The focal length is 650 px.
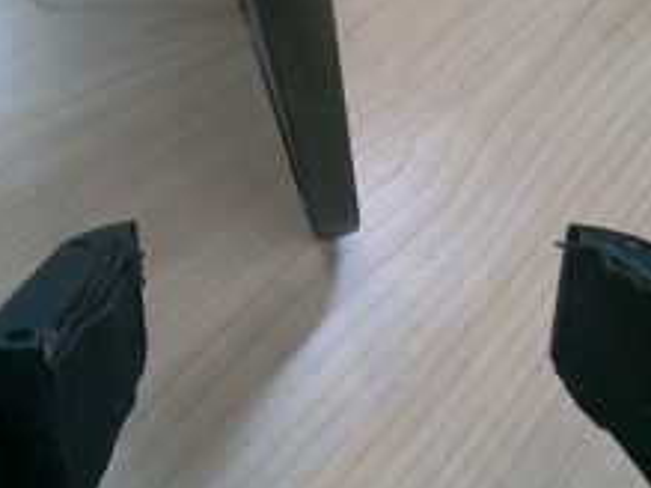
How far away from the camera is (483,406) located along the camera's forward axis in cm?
17.2

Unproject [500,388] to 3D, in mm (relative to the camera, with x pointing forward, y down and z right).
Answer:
(176, 39, 47)

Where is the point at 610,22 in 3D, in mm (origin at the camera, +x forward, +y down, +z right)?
(277, -92, 118)

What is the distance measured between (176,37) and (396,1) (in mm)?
89

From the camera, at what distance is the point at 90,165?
0.618ft

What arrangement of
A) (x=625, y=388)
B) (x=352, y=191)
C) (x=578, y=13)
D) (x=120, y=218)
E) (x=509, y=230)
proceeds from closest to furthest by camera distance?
1. (x=625, y=388)
2. (x=352, y=191)
3. (x=120, y=218)
4. (x=509, y=230)
5. (x=578, y=13)

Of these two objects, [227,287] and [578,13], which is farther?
[578,13]

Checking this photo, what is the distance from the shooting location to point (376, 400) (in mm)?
167

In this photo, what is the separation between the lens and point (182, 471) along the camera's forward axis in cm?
14.9

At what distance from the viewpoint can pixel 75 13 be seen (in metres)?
0.220

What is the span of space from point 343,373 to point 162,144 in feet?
0.294

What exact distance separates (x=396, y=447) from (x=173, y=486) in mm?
55

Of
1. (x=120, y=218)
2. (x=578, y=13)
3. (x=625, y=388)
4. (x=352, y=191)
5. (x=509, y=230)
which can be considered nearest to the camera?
(x=625, y=388)

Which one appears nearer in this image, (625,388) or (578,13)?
(625,388)

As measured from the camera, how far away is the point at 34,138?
0.622ft

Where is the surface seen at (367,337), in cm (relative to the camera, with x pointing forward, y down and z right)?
(17.7, 2.6, 1.1)

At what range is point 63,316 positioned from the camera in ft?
0.243

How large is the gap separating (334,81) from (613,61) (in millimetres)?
173

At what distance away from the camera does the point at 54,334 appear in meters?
0.070

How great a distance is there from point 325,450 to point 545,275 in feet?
0.290

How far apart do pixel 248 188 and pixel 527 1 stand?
6.16 inches

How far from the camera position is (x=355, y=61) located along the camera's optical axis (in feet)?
0.766
